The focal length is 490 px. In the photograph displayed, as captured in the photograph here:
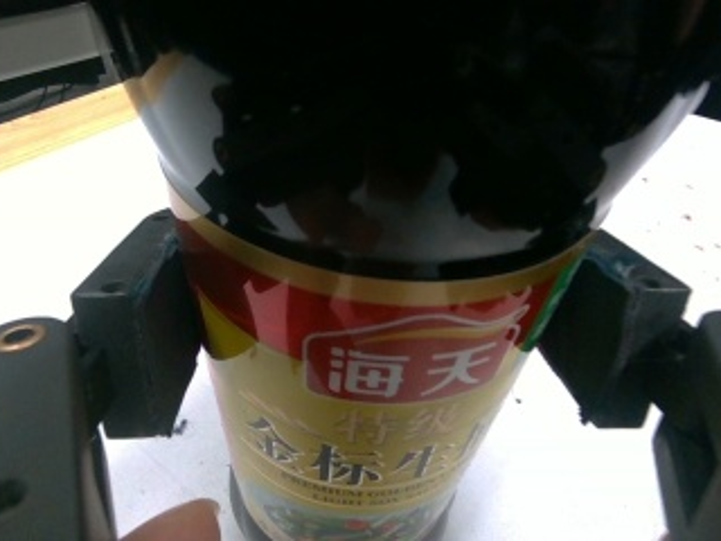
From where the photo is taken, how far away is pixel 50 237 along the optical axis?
0.235 metres

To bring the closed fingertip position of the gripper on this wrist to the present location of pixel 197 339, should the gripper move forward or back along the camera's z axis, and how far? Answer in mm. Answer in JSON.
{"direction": "back", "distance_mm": 18}

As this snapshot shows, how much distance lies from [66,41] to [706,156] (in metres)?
1.682

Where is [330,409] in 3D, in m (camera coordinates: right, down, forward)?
(-0.004, 0.018, 0.064)

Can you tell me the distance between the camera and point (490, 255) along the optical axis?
5.0 centimetres

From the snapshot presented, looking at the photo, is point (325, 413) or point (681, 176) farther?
point (681, 176)

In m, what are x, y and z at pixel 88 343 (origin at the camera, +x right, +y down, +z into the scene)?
(-0.040, 0.011, 0.069)

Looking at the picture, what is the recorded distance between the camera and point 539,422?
0.608ft

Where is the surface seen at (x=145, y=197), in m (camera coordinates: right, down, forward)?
(-0.119, -0.040, 0.264)

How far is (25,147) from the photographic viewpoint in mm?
321

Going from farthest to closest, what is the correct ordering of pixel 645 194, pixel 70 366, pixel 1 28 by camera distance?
pixel 1 28 → pixel 645 194 → pixel 70 366

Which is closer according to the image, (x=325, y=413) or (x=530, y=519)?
(x=325, y=413)

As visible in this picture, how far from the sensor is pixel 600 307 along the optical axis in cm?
8.2

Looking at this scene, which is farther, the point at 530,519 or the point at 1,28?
the point at 1,28

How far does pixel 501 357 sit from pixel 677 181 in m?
0.320

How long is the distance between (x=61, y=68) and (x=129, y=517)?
5.682 feet

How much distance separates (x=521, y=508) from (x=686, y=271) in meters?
0.164

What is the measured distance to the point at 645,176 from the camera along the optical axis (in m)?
0.319

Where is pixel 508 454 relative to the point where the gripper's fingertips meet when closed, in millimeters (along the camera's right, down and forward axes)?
(53, 69, 67)

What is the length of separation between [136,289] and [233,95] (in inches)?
1.56

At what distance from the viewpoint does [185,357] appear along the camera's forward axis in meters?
0.085

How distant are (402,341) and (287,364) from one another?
0.015 metres

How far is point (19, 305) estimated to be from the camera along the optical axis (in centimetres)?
20.2

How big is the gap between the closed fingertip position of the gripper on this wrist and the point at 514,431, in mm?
113

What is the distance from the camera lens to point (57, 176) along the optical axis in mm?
271

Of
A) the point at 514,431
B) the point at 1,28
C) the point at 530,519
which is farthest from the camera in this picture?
the point at 1,28

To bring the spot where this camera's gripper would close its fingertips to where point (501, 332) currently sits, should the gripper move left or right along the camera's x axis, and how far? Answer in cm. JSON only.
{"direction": "right", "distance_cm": 1.8}
